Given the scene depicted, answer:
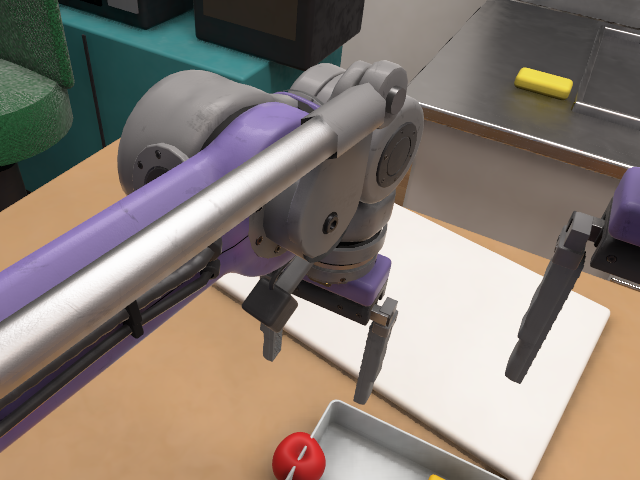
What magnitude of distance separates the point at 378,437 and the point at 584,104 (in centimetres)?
101.1

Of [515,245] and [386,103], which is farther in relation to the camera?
[515,245]

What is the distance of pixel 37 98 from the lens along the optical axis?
1.39 metres

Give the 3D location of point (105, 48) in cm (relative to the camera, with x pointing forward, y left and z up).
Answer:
(159.1, 60.0, 53.6)

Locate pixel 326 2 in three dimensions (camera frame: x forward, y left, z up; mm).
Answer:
(1432, -16, 598)

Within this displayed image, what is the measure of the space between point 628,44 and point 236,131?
71.86 inches

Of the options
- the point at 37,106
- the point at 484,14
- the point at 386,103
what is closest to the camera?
the point at 386,103

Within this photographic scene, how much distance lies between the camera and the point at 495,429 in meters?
0.66

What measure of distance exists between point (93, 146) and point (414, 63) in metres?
1.52

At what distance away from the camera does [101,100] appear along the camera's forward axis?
1.72 meters

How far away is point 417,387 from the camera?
694mm

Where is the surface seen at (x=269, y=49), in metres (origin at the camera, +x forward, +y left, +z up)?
(1.492, 0.133, 0.500)

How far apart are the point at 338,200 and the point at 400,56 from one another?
259.5 centimetres

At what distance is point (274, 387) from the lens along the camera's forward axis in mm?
696

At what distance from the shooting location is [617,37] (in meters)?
1.73

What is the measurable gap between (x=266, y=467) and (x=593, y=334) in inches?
18.98

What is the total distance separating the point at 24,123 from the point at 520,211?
121.0 cm

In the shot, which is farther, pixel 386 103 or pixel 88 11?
pixel 88 11

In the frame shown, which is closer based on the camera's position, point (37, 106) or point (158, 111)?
point (158, 111)

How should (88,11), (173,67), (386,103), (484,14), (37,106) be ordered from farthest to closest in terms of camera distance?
1. (484,14)
2. (88,11)
3. (173,67)
4. (37,106)
5. (386,103)

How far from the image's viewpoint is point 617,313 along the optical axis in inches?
33.30

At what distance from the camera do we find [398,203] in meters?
2.44

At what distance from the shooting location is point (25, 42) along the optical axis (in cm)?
142.7
